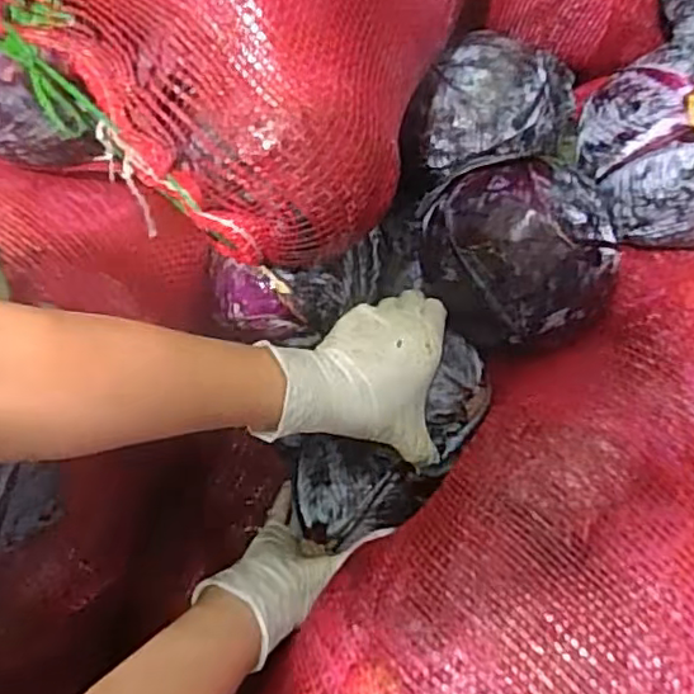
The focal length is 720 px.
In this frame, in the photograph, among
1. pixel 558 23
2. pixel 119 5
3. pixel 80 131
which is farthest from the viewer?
pixel 558 23

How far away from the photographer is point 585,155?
50.5cm

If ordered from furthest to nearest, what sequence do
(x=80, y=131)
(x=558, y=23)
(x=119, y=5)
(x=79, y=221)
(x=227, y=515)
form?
1. (x=227, y=515)
2. (x=558, y=23)
3. (x=79, y=221)
4. (x=80, y=131)
5. (x=119, y=5)

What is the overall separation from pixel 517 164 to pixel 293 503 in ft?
1.066

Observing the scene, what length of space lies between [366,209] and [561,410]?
0.171m

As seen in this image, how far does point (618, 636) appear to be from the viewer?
406mm

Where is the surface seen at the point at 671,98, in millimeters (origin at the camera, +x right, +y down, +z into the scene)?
(205, -158, 458)

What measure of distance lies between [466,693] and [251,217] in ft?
0.938

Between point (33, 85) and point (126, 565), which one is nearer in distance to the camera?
point (33, 85)

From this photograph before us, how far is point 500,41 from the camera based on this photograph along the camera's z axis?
21.72 inches

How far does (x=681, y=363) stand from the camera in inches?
19.36

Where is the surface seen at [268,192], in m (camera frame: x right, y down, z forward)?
(-0.043, -0.085, 0.389)

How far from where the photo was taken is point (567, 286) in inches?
18.65

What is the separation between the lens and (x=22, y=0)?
0.411 meters

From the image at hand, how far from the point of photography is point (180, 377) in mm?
375

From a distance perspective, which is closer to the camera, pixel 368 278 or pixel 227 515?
pixel 368 278

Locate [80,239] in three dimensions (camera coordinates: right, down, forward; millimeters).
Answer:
(-189, -77, 499)

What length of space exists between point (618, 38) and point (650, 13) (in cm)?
3.0

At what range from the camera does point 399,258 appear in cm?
59.3

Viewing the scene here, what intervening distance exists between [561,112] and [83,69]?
0.370 metres

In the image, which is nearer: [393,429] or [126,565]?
[393,429]

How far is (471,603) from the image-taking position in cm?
42.5

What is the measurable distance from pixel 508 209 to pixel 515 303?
0.061 metres
